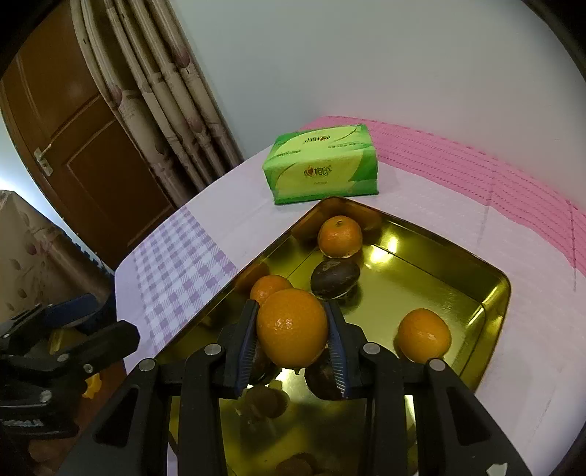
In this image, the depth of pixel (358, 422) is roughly 118 millimetres.
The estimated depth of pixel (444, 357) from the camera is 124 millimetres.
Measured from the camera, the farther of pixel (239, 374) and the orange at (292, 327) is the orange at (292, 327).
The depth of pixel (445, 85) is 222 millimetres.
